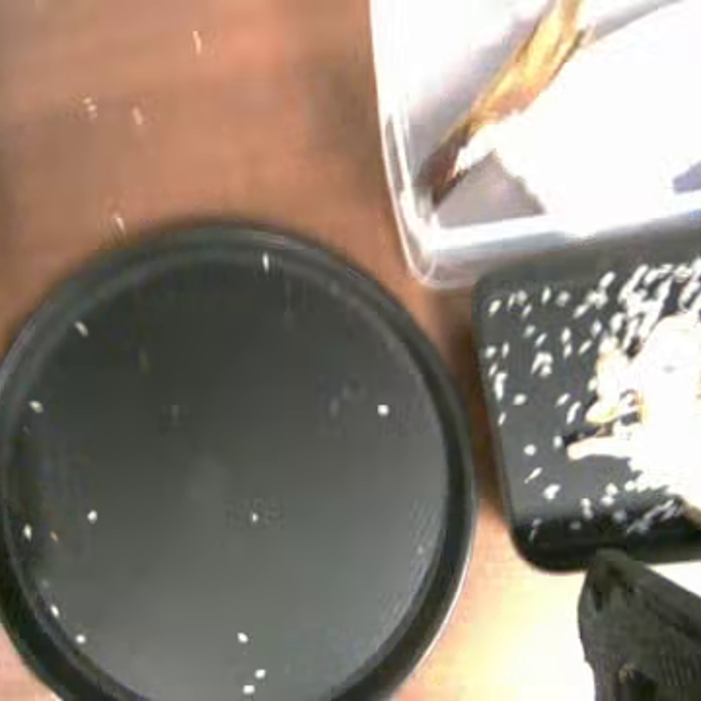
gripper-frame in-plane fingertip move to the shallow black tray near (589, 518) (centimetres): right: 19, down: 19
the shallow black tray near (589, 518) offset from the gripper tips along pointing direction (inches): 10
